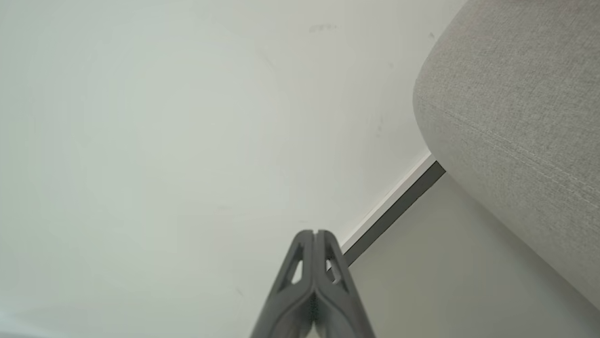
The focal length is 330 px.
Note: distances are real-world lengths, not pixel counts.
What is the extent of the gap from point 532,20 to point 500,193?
0.148m

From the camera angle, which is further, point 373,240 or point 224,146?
point 373,240

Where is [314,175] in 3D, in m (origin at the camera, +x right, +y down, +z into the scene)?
(0.031, 0.015, 0.771)

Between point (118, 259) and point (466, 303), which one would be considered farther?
point (118, 259)

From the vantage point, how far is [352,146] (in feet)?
2.461

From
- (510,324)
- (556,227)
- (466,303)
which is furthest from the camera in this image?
(466,303)

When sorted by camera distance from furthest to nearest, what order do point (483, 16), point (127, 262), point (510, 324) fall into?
point (127, 262) → point (510, 324) → point (483, 16)

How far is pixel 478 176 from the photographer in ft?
1.071

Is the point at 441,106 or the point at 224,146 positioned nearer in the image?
the point at 441,106

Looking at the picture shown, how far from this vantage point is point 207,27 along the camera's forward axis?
640mm

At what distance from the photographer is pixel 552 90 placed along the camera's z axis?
0.240m

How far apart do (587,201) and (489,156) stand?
104mm

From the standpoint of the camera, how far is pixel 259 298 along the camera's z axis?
0.900 m

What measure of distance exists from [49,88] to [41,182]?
208mm

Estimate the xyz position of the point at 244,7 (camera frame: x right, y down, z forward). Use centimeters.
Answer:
(-9.7, -28.1, 63.3)

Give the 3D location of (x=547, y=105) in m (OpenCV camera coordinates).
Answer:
(0.182, -0.047, 0.240)

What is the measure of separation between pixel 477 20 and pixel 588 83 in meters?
0.180

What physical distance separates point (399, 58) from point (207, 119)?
404 mm

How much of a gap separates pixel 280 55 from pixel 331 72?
0.104m

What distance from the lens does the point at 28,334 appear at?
2.900ft

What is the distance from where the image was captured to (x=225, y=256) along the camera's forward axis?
0.837m

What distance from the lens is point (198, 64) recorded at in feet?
2.177

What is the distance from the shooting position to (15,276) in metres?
0.806
